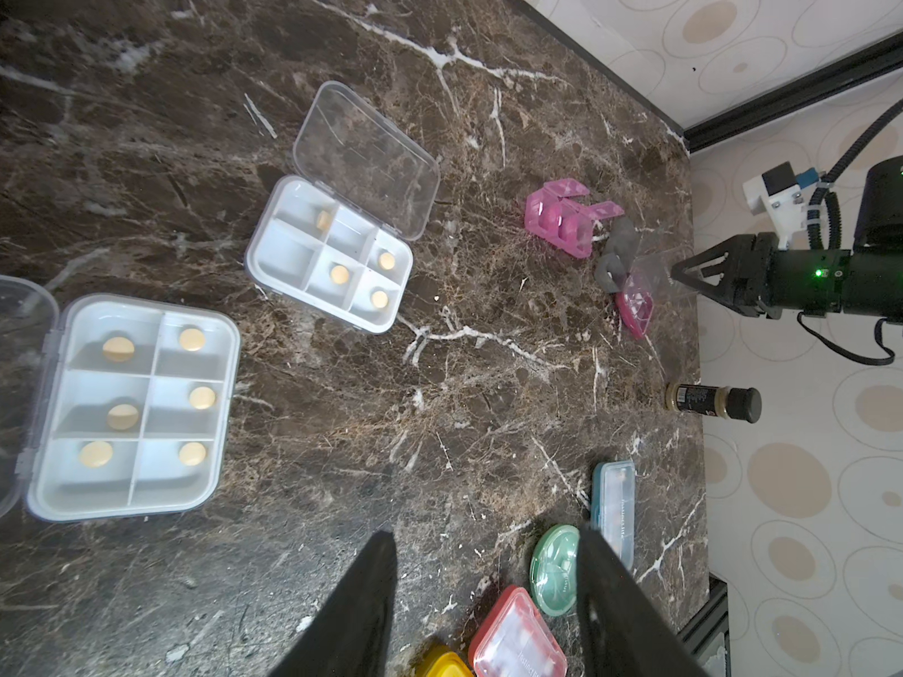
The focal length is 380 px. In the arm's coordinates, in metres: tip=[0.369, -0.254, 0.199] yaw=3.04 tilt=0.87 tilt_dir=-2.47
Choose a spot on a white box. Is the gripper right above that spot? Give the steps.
White box: pixel (329, 258)
Where the gripper would land: (290, 450)
Error right in the picture ≈ 0.015 m
Error up in the picture ≈ 0.113 m
Picture right, in the arm's axes = (cos(yaw), sin(yaw)) = (cos(3.04), sin(3.04)) = (-0.995, 0.101)
Picture up, in the arm's axes = (-sin(yaw), cos(yaw)) = (-0.101, -0.995)
Move = error right × picture right + error up × picture up = 0.015 × (-0.995, 0.101) + 0.113 × (-0.101, -0.995) = (-0.026, -0.111) m
Goal = tip + move = (0.369, -0.254) + (-0.026, -0.111) = (0.343, -0.365) m
Length of the move = √((-0.026)² + (-0.111)²) = 0.114 m
Lined up (within 0.02 m)? 0.114 ≥ 0.02, so no
